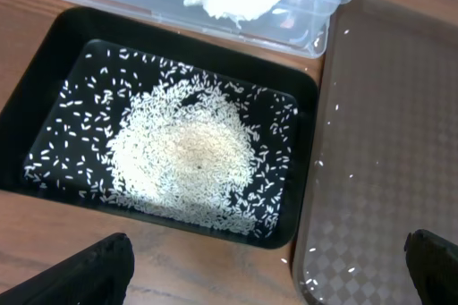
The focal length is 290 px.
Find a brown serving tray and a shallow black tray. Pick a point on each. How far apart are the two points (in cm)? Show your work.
Brown serving tray: at (423, 166), depth ≈ 35.6 cm
Shallow black tray: at (83, 24), depth ≈ 29.9 cm
Difference in the image plane ≈ 41.2 cm
Depth difference = 35.6 - 29.9 = 5.7 cm
Straight-line distance = sqrt(difference in the image plane^2 + depth difference^2) = sqrt(41.2^2 + 5.7^2) = 41.6 cm
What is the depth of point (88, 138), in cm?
28.8
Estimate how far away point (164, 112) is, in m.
0.31
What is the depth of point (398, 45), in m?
0.41
